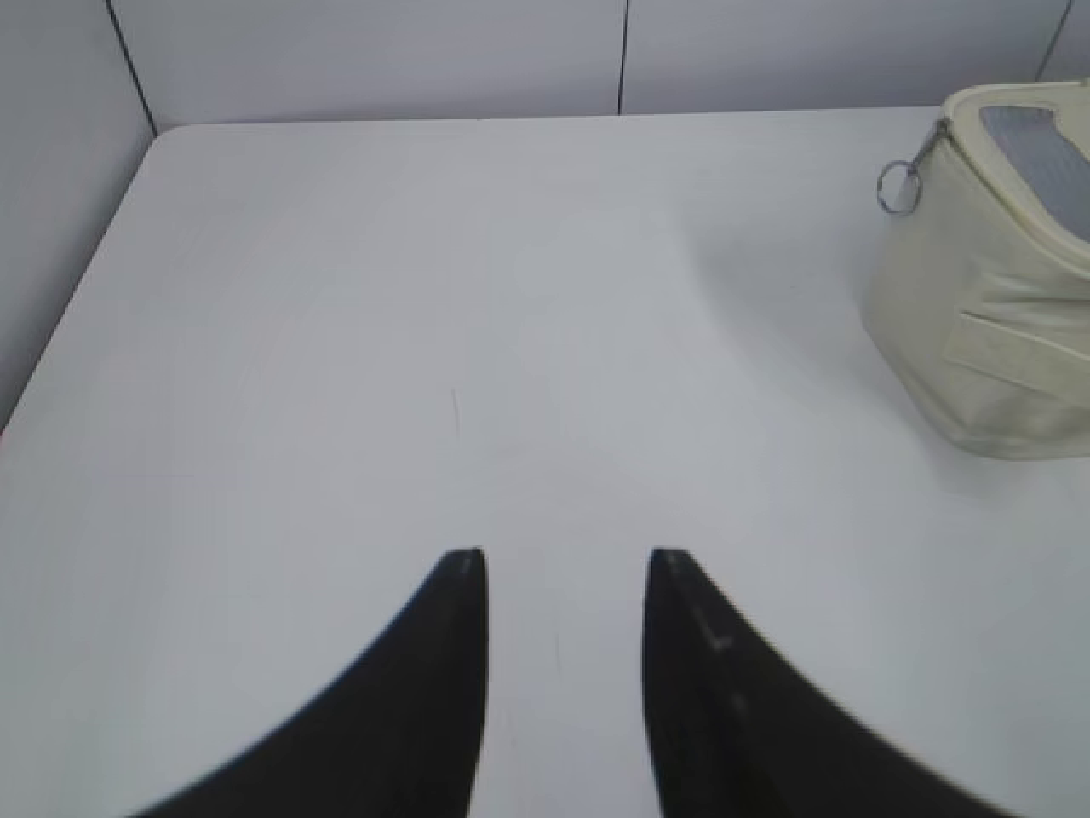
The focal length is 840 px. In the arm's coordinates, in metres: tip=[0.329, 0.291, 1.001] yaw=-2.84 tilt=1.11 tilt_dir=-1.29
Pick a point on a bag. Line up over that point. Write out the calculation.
Bag: at (997, 290)
Spot straight below the gripper: below the picture
Gap right in the picture: about 0.209 m
Gap up in the picture: about 0.240 m
Picture right, in the arm's axes = (cos(yaw), sin(yaw)) = (cos(-2.84), sin(-2.84)) = (-0.955, -0.297)
Picture up, in the arm's axes = (-sin(yaw), cos(yaw)) = (0.297, -0.955)
Move = gap right * picture right + gap up * picture up = 0.209 * (-0.955, -0.297) + 0.240 * (0.297, -0.955) = (-0.128, -0.291) m
New position = tip + move = (0.329, 0.291) + (-0.128, -0.291) = (0.201, 0.000) m
Length of the move = sqrt((-0.128)^2 + (-0.291)^2) = 0.318 m
Lined up to begin with (within 0.02 m)? 0.318 >= 0.02, so no
